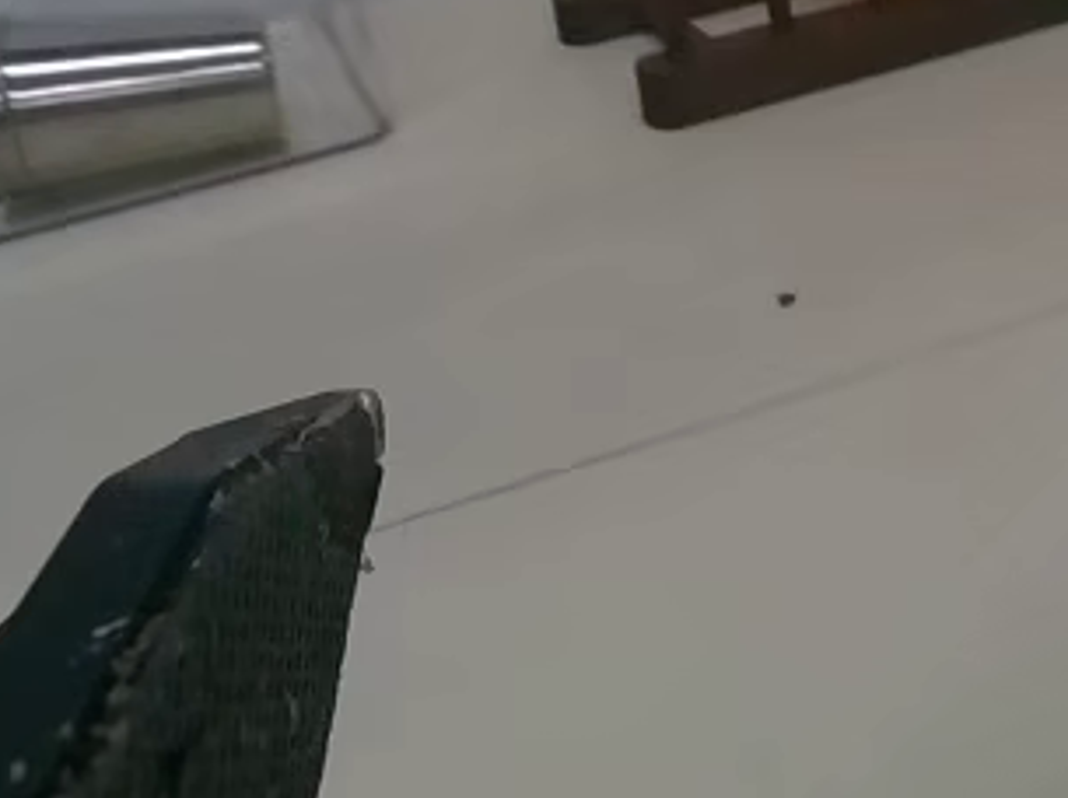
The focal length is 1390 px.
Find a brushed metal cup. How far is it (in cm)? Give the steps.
Pixel: (110, 106)
Endpoints: (113, 21), (118, 192)
Apparent size = sqrt((118 - 113)**2 + (192 - 21)**2) = 171 px
Real size ~ 5.4 cm
Distance = focal length * real size / apparent size = 1390 * 5.4 / 171 = 43.9 cm
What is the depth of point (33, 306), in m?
0.385
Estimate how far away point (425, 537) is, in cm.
27.5
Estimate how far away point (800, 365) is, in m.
0.311
